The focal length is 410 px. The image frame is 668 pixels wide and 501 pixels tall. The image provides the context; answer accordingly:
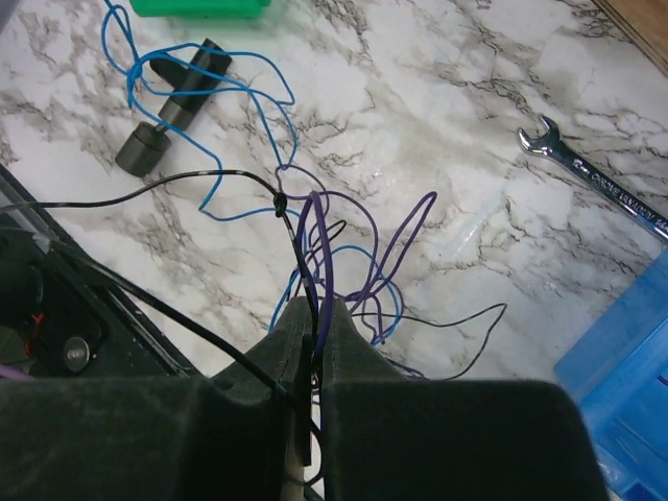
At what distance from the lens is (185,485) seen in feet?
0.10

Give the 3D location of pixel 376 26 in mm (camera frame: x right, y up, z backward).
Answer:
(30, 172, -310)

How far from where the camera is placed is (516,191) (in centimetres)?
27.1

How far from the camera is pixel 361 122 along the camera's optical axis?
30.7 centimetres

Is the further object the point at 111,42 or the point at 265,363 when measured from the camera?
the point at 111,42

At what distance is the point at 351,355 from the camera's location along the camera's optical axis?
0.291 feet

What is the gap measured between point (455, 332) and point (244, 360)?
0.21 meters

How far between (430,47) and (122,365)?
0.36 metres

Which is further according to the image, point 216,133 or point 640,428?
point 216,133

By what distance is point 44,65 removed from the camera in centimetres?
41.4

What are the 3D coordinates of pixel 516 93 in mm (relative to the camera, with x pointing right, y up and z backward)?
(122, 108, -276)

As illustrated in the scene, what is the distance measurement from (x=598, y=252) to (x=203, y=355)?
295 mm

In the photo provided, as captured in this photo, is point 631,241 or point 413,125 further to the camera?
point 413,125

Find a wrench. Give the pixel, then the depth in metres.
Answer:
(597, 185), 0.254 metres

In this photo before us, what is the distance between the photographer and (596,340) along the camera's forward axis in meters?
0.23

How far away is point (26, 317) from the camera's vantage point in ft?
1.22

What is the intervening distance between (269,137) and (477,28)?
172 mm

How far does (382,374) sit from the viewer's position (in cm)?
7.9
